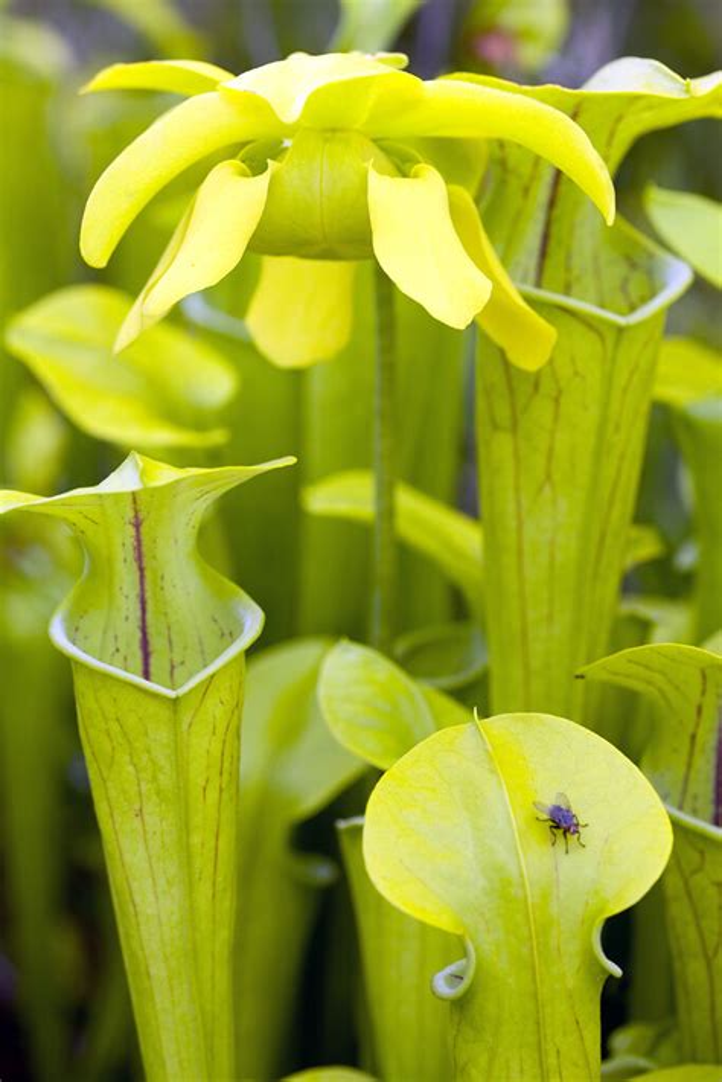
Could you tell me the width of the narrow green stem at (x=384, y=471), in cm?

0.4

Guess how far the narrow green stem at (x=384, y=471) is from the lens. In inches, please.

16.0

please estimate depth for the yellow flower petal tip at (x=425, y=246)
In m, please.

0.338

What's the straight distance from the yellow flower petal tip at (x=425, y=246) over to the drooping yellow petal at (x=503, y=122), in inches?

1.1

